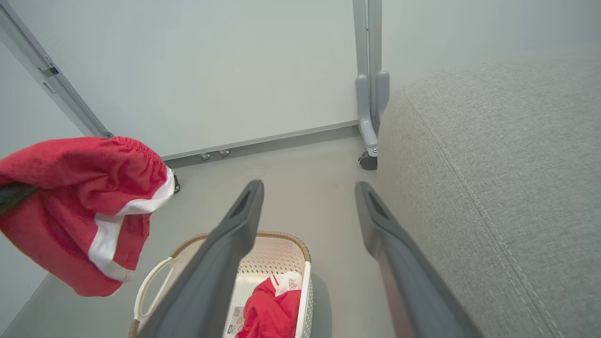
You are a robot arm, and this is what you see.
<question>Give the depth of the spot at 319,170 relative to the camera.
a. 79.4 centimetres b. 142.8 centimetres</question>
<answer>a</answer>
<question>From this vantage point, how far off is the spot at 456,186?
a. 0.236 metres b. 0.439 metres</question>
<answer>a</answer>
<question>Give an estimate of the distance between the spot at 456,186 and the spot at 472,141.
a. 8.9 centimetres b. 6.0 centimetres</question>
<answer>b</answer>
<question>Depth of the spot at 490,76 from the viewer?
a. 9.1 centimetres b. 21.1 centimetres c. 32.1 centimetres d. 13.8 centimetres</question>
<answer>c</answer>
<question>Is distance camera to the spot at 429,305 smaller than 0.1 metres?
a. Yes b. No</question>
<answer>a</answer>
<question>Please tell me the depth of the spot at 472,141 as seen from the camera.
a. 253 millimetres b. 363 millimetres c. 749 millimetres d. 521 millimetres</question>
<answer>a</answer>
